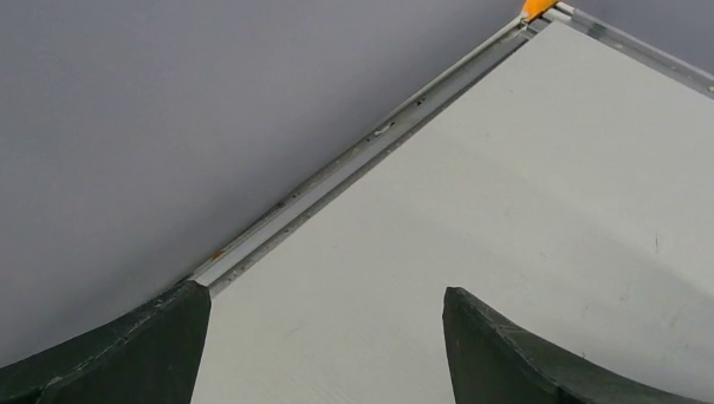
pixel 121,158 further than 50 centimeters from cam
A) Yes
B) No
B)

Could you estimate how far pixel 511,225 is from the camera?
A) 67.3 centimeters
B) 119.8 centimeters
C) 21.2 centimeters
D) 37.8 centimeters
D)

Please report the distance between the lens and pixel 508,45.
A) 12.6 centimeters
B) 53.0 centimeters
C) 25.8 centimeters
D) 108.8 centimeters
B)

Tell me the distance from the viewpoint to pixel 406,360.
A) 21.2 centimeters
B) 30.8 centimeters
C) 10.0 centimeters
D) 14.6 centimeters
B)

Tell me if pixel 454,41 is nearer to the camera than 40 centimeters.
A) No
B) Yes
A)

